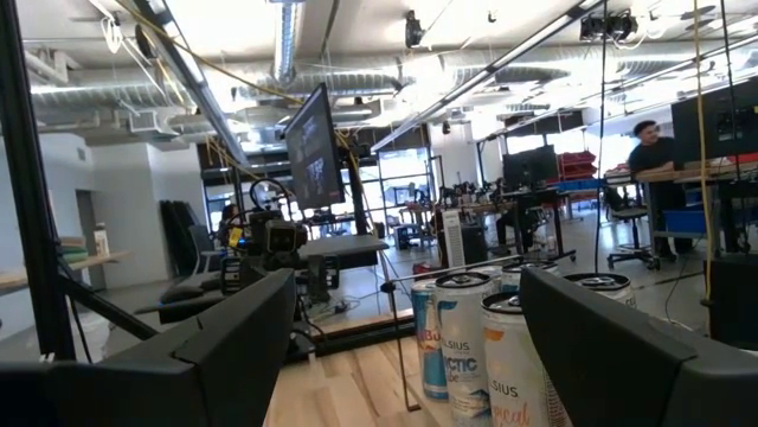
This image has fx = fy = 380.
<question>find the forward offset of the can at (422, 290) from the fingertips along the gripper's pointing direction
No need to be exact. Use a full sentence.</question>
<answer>Moving straight along its axis, the tool tip reaches the level of the can at (422, 290) after 30 cm.</answer>
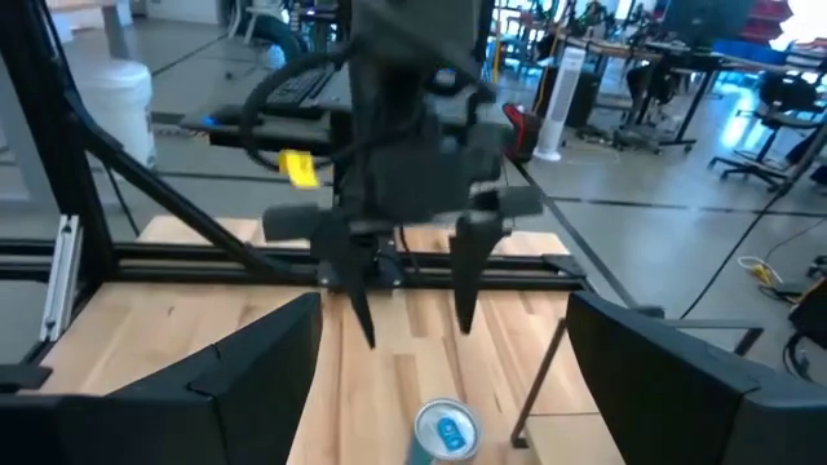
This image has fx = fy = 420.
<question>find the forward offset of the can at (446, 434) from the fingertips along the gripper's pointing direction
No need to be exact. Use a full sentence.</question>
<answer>Moving straight along its axis, the tool tip reaches the level of the can at (446, 434) after 14 cm.</answer>
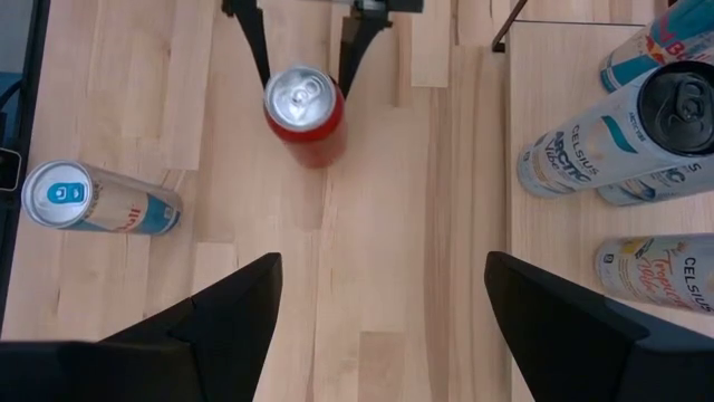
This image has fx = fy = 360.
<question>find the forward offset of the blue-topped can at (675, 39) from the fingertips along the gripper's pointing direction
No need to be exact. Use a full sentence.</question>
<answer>Moving straight along its axis, the tool tip reaches the level of the blue-topped can at (675, 39) after 20 cm.</answer>
